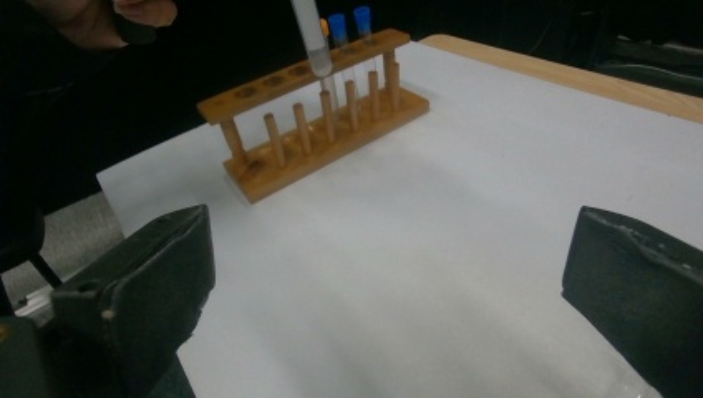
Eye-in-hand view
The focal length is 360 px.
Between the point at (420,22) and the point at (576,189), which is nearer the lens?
The point at (576,189)
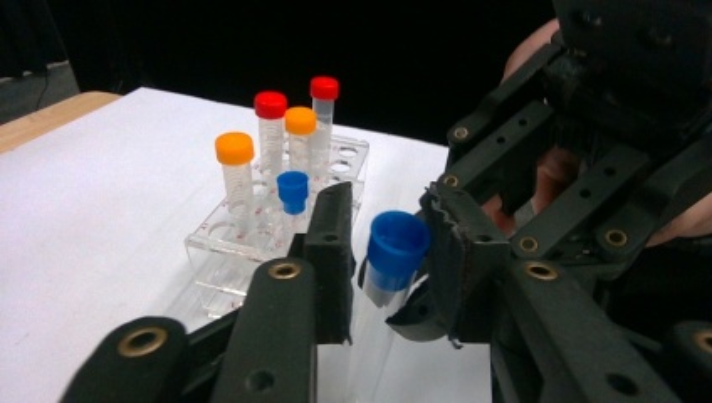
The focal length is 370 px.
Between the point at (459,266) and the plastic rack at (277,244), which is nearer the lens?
The point at (459,266)
